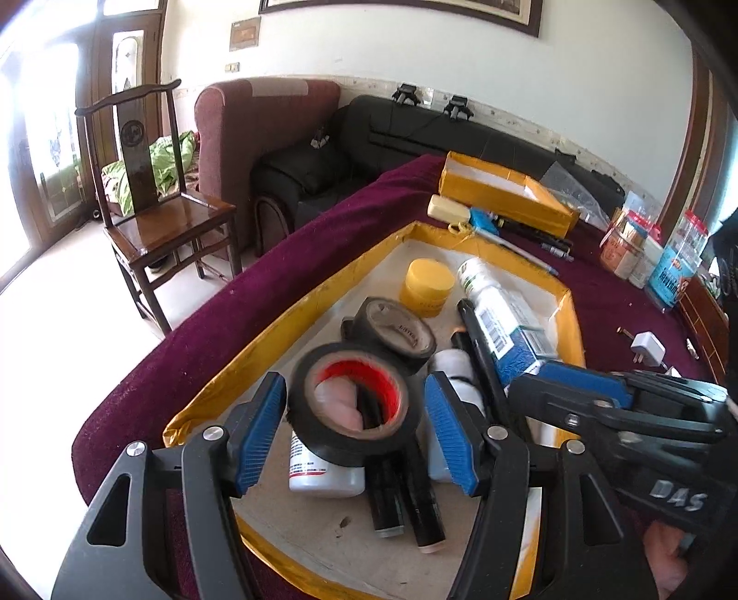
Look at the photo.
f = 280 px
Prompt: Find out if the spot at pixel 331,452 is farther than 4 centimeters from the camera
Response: Yes.

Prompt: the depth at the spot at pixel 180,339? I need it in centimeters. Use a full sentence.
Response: The camera is separated from the spot at pixel 180,339 by 17.4 centimeters.

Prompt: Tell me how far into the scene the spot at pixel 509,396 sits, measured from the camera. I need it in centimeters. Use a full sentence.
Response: Looking through the camera, the spot at pixel 509,396 is about 11.2 centimeters away.

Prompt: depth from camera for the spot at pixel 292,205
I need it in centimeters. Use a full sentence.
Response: Relative to the camera, the spot at pixel 292,205 sits at a depth of 121.2 centimeters.

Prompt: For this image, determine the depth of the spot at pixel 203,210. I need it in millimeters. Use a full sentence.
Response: The spot at pixel 203,210 has a depth from the camera of 877 millimeters.

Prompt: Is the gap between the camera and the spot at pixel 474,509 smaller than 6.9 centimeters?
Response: No.

